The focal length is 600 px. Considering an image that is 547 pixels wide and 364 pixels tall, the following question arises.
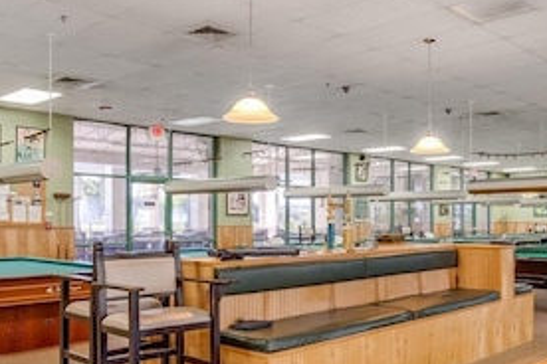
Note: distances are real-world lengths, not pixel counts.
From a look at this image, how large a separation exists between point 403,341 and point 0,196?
8.50m

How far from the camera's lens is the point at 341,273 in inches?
199

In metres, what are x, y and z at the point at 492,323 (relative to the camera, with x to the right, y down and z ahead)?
(2.22, 1.44, 5.73)

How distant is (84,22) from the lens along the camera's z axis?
6.53m

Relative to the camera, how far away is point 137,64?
8053mm

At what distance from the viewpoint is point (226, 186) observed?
27.7 feet

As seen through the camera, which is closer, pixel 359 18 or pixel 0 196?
pixel 359 18

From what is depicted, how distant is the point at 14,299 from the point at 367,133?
8.73m

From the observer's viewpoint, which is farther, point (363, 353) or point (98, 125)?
point (98, 125)

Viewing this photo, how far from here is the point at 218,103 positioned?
1031cm

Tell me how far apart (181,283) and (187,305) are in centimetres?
19

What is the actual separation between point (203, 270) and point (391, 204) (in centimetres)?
1465

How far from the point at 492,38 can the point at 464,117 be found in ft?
15.8

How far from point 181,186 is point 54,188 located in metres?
3.34

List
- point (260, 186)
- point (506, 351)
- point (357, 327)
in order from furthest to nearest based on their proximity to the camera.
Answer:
point (260, 186) > point (506, 351) > point (357, 327)

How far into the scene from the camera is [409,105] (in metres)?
10.3

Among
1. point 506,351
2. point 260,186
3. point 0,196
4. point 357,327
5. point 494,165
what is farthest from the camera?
point 494,165

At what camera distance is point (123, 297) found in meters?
4.40

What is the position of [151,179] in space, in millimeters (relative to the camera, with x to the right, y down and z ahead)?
(-2353, -11, 12362)

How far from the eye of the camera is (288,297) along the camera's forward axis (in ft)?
15.8

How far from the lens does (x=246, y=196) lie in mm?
14050

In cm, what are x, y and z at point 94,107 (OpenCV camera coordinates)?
(-300, -122, 1088)

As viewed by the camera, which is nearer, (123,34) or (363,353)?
(363,353)
